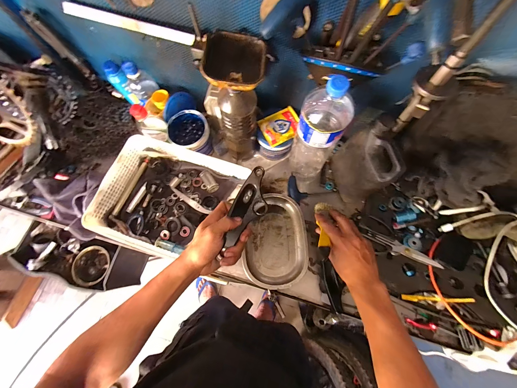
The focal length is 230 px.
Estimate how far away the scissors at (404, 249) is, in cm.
49.8
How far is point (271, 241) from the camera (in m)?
0.543
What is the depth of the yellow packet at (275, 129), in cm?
56.2
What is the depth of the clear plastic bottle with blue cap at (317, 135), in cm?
48.7
